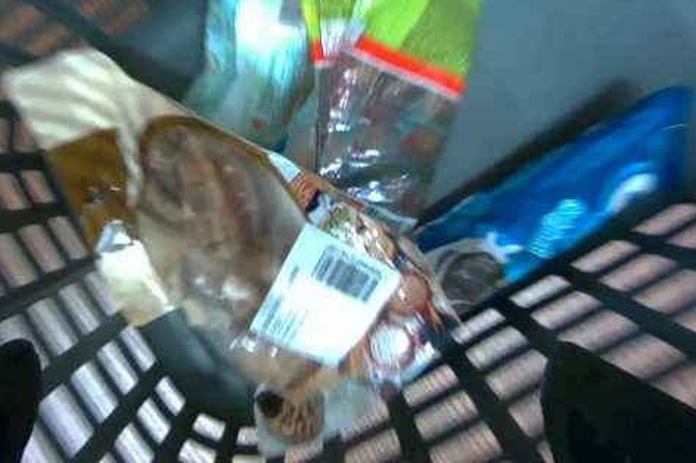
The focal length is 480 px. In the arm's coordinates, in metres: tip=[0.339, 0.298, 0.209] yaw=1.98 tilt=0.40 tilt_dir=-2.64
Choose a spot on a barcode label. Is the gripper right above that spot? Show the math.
Barcode label: at (335, 285)
Where the gripper would land: (290, 272)
Offset right in the image ≈ 0.017 m
Offset up in the image ≈ -0.005 m
Image right, in the arm's axes = (cos(yaw), sin(yaw)) = (cos(1.98), sin(1.98)) = (-0.398, 0.917)
Image up, in the arm's axes = (-sin(yaw), cos(yaw)) = (-0.917, -0.398)
Move = offset right * image right + offset up * image up = 0.017 * (-0.398, 0.917) + (-0.005) * (-0.917, -0.398) = (-0.002, 0.018) m
Goal = tip + move = (0.339, 0.298) + (-0.002, 0.018) = (0.337, 0.316) m
Distance to move = sqrt((-0.002)^2 + 0.018^2) = 0.018 m
Lined up (within 0.02 m)? 0.018 < 0.02, so yes
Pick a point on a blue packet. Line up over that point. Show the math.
Blue packet: at (522, 220)
Where the gripper would land: (290, 272)
Offset right in the image ≈ 0.112 m
Offset up in the image ≈ 0.017 m
Image right, in the arm's axes = (cos(yaw), sin(yaw)) = (cos(1.98), sin(1.98)) = (-0.398, 0.917)
Image up, in the arm's axes = (-sin(yaw), cos(yaw)) = (-0.917, -0.398)
Move = offset right * image right + offset up * image up = 0.112 * (-0.398, 0.917) + 0.017 * (-0.917, -0.398) = (-0.060, 0.096) m
Goal = tip + move = (0.339, 0.298) + (-0.060, 0.096) = (0.279, 0.394) m
Distance to move = sqrt((-0.060)^2 + 0.096^2) = 0.113 m
Lined up before moving (within 0.02 m)? 0.113 >= 0.02, so no
